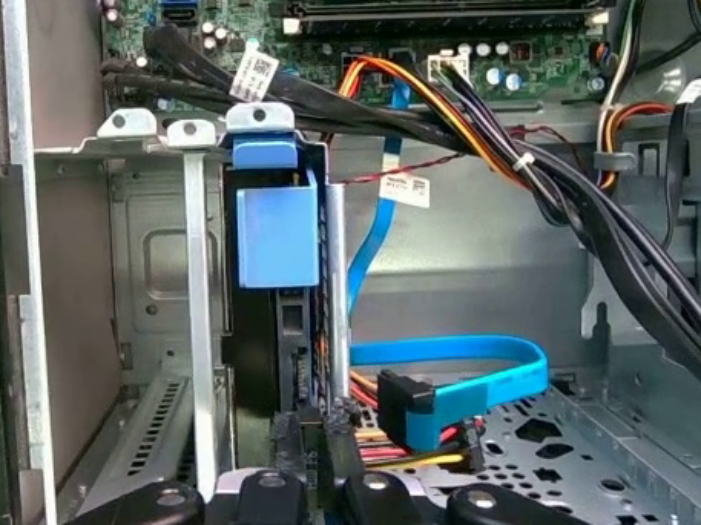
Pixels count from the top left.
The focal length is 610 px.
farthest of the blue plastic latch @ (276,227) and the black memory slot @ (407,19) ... the black memory slot
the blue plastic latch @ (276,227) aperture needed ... 2.1 cm
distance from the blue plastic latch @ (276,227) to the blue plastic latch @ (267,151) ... 2.0 cm
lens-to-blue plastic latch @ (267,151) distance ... 15.3 cm
